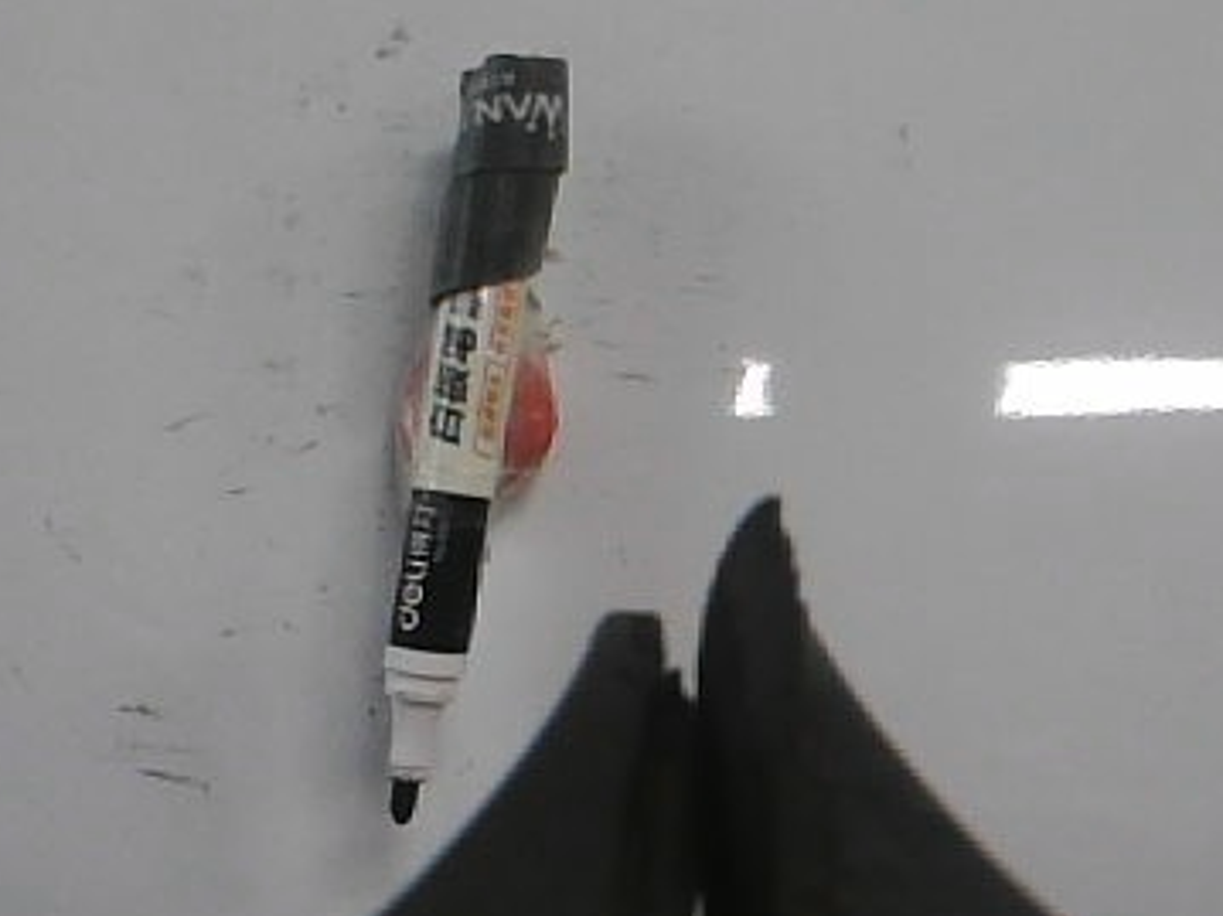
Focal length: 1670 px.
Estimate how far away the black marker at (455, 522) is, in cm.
31.1
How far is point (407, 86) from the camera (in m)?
0.331
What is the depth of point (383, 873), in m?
0.318
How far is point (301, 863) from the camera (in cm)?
31.7
